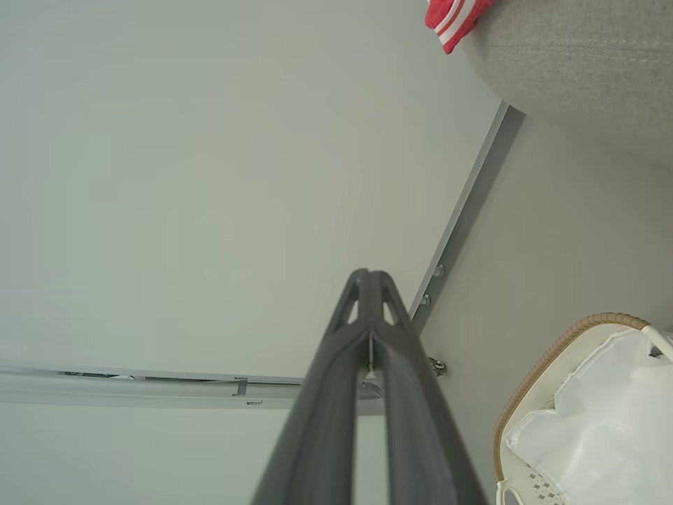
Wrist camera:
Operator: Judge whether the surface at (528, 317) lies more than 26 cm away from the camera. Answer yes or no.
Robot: Yes.
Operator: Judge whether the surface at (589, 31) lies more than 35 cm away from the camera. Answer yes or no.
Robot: No.
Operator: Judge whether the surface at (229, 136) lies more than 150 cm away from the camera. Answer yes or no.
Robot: No.
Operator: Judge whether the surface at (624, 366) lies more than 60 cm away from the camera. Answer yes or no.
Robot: No.
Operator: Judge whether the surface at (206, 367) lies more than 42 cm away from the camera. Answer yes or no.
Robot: Yes.
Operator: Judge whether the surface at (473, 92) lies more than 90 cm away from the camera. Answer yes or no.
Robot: No.
